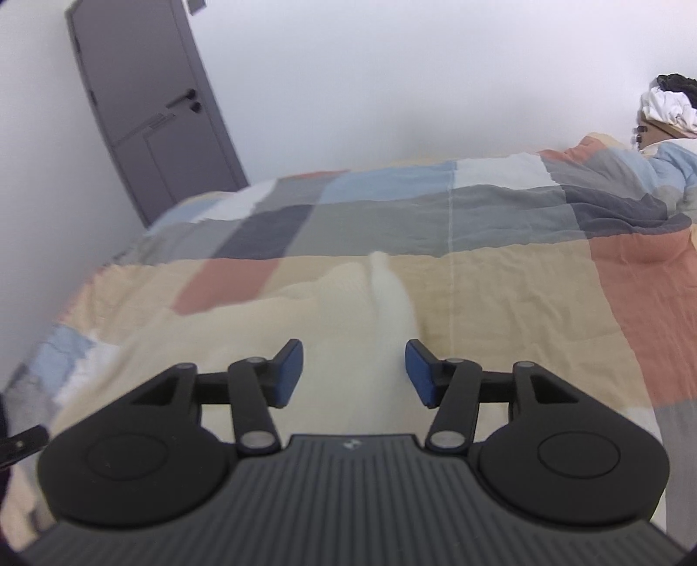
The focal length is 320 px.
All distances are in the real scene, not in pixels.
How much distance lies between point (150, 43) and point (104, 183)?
91.1 cm

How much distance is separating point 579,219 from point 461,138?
78.5cm

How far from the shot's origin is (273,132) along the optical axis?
125.2cm

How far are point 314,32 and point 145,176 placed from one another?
1.31m

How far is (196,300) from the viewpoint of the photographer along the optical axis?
0.51 m

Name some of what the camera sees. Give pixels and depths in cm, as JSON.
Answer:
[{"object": "patchwork quilt", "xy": [501, 283], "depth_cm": 33.7}, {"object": "grey door", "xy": [148, 105], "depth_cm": 128.5}]

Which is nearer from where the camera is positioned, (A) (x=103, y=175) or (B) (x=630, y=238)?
(B) (x=630, y=238)

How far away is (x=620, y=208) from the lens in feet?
1.24

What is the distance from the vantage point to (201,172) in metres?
1.48

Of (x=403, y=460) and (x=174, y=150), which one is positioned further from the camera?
(x=174, y=150)

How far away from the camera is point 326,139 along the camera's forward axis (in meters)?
1.21

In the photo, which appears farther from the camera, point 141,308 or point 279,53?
point 279,53

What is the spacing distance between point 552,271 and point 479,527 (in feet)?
1.19

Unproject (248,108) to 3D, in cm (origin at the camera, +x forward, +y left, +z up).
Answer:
(120.4, 44.1, 66.9)

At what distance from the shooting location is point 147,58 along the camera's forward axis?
3.640ft

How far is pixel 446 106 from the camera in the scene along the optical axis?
3.301ft

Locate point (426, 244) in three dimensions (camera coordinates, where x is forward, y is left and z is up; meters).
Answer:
(0.440, -0.101, 0.031)

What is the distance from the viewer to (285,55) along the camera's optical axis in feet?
3.35
